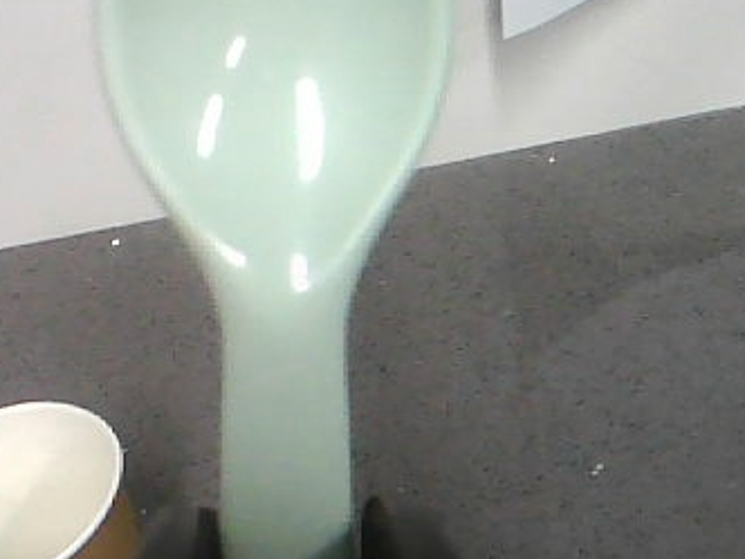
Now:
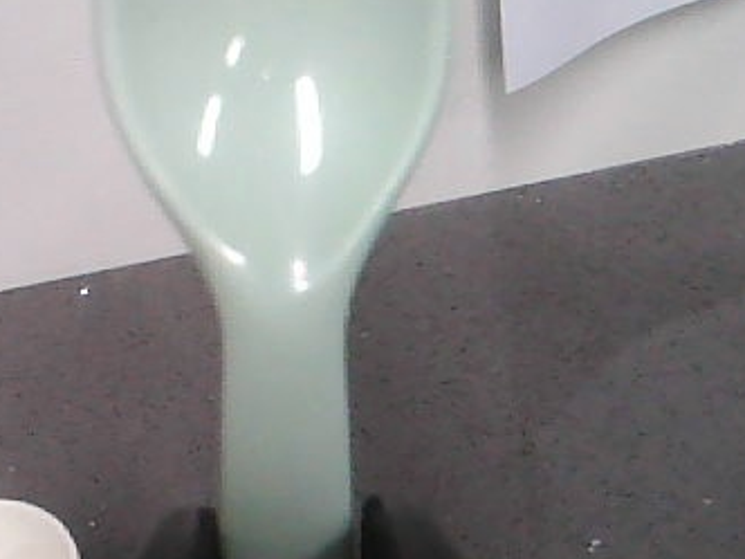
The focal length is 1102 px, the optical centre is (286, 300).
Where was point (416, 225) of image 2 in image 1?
[434, 182]
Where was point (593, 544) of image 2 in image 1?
[597, 468]
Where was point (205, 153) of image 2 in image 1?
moved
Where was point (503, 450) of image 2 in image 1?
[514, 385]
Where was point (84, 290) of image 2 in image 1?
[116, 241]
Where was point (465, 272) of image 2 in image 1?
[480, 225]
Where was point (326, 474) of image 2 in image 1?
moved
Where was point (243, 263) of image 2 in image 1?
moved
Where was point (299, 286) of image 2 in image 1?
moved
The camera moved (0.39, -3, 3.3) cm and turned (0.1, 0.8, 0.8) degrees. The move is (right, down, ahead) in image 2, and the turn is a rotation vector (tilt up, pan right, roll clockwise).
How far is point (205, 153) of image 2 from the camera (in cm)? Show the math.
In image 1: it moved, so can't triangulate
Estimated depth ~ 12.5 cm
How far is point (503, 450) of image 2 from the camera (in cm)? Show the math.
In image 1: (514, 385)
Lens distortion: small
Corrected for the turn = (514, 385) rotated by (-0.1, -0.8, -0.8) degrees = (499, 384)
Parallax in y = 384 - 450 = -66 px
Pixels from centre = 384 - 300 = 84 px
Depth = (focal length * move down - pixels from centre * move ahead) / parallax = (1102 * (-3) - 84 * 3.3) / (-66) = (-3306 - 277.2) / (-66) = -3583.2 / (-66) = 54.3 cm
